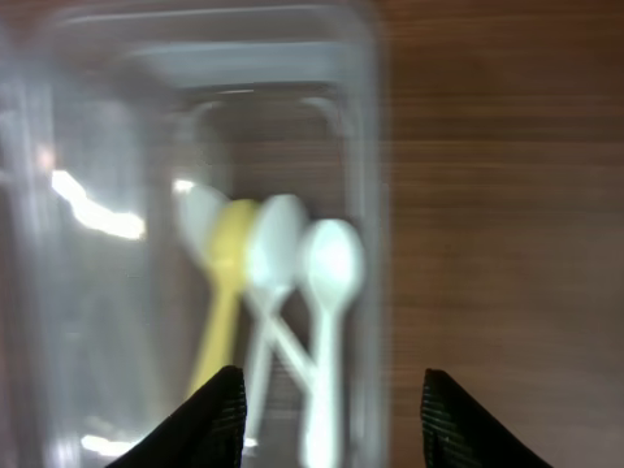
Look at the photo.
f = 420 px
(1) Next, the distance between point (x=622, y=225) and point (x=547, y=298).
(A) 12.4 cm
(B) 8.6 cm
(C) 5.9 cm
(D) 17.9 cm
Solution: C
(2) Next, the distance between point (x=519, y=37) and point (x=403, y=228).
(A) 6.8 cm
(B) 12.6 cm
Solution: B
(3) Next, the distance between point (x=343, y=163) and point (x=364, y=300).
(A) 8.5 cm
(B) 12.5 cm
Solution: A
(4) how far away is point (x=622, y=225) from the camera in this shot
(A) 36.5 cm
(B) 23.5 cm
Solution: B
(5) Depth reading at point (x=547, y=298)?
(A) 5.1 cm
(B) 11.2 cm
(C) 2.3 cm
(D) 24.5 cm
Solution: D
(6) Depth to point (x=403, y=228), please.
(A) 12.0 cm
(B) 25.2 cm
Solution: B
